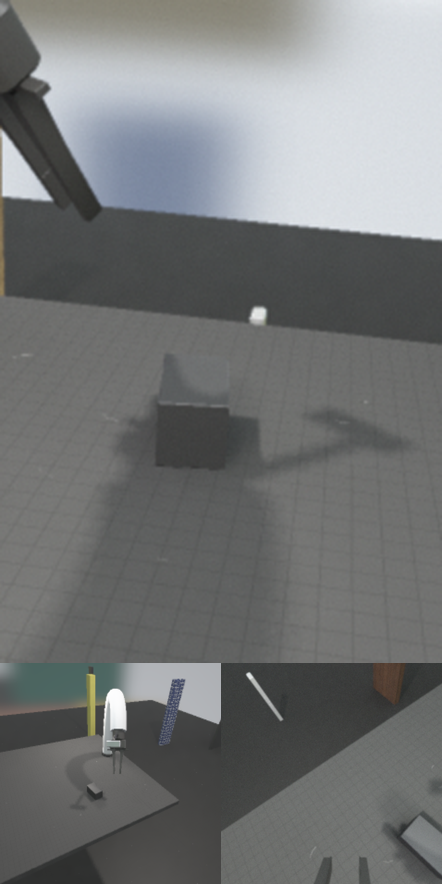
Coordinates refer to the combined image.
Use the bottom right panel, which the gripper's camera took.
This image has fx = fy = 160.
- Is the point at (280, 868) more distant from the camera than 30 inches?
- No
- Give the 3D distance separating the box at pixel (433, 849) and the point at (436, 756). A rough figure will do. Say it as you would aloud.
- Seven inches
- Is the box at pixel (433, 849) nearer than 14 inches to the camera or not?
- Yes
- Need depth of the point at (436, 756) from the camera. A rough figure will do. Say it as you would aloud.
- Eleven inches
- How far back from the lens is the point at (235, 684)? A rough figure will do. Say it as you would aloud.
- Eighty-eight inches
